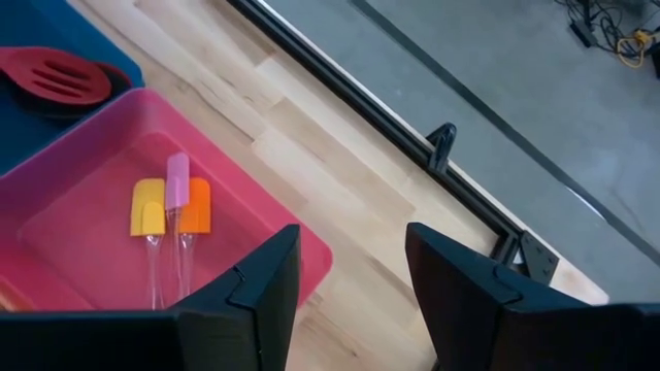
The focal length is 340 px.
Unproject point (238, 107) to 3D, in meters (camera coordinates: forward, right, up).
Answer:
(0.412, -0.110, 0.092)

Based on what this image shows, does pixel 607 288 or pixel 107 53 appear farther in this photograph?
pixel 607 288

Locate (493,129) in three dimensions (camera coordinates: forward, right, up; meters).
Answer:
(1.676, 0.828, 0.266)

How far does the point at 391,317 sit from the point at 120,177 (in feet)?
1.091

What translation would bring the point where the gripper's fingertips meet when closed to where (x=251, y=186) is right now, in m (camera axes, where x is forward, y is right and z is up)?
(0.239, -0.091, 0.015)

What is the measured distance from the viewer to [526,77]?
1877 mm

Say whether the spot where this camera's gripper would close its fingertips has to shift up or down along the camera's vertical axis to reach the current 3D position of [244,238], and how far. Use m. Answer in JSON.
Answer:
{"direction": "down", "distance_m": 0.043}

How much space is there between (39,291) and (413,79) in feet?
5.298

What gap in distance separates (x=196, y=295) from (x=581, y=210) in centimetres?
205.0

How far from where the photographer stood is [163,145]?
1.213 ft

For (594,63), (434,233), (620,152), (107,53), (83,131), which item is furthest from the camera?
(594,63)

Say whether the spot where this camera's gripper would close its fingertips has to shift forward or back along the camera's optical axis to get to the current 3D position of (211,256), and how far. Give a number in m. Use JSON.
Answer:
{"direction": "forward", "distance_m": 0.242}

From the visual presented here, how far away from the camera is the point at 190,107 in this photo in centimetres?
39.6

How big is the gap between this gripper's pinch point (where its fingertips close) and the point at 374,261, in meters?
0.301

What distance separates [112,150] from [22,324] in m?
0.375

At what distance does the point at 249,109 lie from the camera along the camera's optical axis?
1.360ft

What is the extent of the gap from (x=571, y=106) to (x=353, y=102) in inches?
79.24

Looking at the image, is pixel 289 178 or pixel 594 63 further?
pixel 594 63

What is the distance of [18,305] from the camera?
0.247 m

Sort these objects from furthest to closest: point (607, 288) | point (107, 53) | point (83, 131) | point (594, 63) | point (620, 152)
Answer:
point (594, 63) > point (620, 152) > point (607, 288) > point (107, 53) > point (83, 131)

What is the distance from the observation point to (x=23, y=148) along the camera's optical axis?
33.4 cm

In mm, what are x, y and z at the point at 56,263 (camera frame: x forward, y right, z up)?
(311, -255, -76)

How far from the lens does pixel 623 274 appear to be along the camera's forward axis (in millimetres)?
1594

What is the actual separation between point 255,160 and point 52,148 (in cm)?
18.8

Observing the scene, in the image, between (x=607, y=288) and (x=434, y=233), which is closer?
(x=434, y=233)

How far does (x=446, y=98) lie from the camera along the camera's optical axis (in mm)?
1657

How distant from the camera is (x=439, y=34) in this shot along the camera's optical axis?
1802 millimetres
